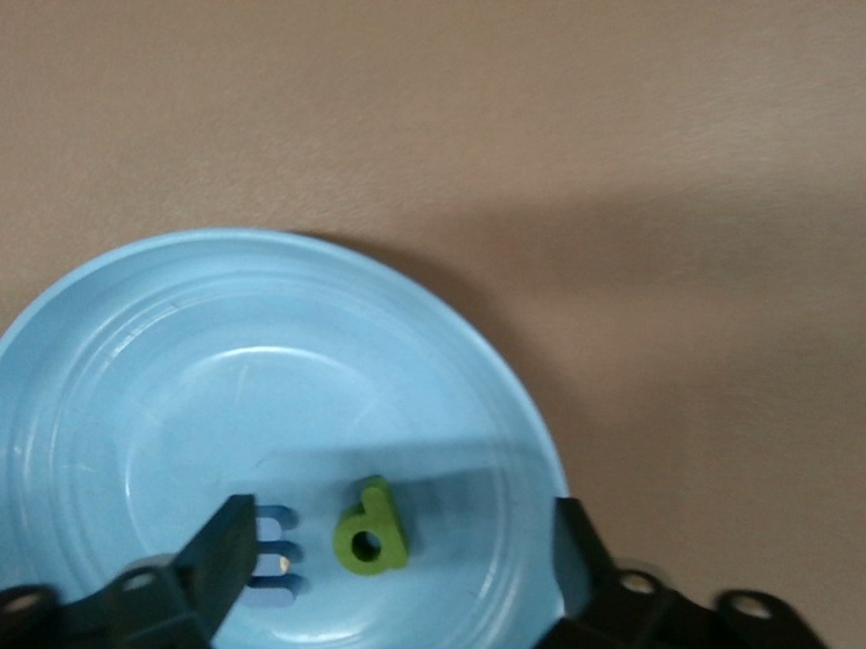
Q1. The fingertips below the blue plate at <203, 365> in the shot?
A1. Yes.

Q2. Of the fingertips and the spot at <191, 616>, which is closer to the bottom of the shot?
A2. The spot at <191, 616> is closer to the bottom edge than the fingertips.

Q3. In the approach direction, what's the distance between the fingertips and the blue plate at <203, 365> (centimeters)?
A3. 2.0 cm from the fingertips.

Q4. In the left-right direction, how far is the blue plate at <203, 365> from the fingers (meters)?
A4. That's 0.070 m left.

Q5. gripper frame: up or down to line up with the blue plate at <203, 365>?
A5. Shift up.

